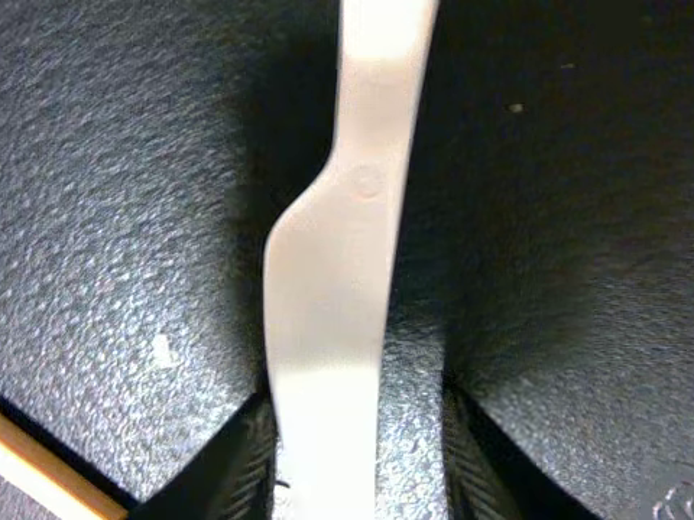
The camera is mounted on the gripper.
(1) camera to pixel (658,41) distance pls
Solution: 0.072 m.
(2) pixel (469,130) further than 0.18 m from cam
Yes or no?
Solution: No.
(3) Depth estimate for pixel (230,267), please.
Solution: 0.089 m.
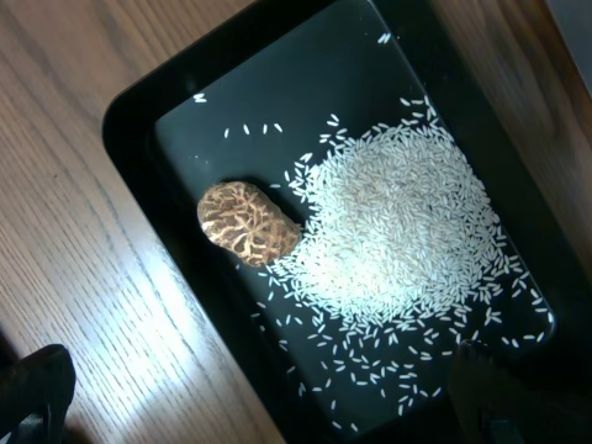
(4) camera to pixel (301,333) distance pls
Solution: 0.265 m.
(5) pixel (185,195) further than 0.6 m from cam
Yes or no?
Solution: No.
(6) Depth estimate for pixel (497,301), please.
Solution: 0.262 m.
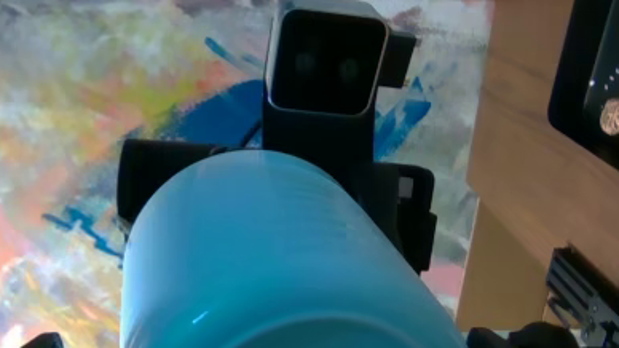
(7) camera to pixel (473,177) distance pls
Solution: 1.048 m.
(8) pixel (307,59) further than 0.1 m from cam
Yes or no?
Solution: Yes.
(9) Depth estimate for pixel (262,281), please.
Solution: 0.078 m.
